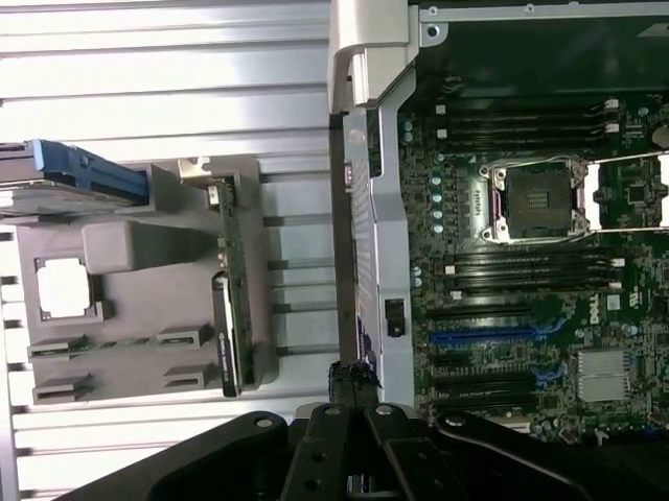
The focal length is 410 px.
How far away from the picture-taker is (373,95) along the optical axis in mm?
209

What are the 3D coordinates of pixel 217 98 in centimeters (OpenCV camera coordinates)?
(-10.4, -14.1, 36.9)

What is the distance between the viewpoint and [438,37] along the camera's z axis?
0.209m

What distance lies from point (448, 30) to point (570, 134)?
201 mm

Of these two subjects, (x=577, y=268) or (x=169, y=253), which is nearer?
(x=169, y=253)

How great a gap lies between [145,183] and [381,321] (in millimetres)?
229

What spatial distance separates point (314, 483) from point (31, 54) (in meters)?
0.454

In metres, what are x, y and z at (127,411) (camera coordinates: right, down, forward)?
(-0.191, 0.145, 0.378)

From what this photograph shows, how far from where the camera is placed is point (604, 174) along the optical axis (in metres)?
0.359

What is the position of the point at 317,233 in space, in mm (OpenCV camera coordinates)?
(-15, -20, 376)

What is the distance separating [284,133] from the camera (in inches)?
14.62

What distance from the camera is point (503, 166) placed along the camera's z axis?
0.356 metres

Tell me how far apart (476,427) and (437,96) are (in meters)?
0.311

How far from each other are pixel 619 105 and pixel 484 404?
288mm

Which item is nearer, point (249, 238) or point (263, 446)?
point (263, 446)

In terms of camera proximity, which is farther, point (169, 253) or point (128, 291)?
point (128, 291)

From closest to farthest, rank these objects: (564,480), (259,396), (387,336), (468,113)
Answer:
(564,480), (387,336), (468,113), (259,396)

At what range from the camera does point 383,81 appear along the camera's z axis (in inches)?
8.23

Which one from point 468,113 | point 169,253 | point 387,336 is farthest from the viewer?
point 468,113

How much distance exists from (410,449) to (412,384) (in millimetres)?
129

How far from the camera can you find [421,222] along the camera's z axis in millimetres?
358

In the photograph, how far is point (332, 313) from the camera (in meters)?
0.379

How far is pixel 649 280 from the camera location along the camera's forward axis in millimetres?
366
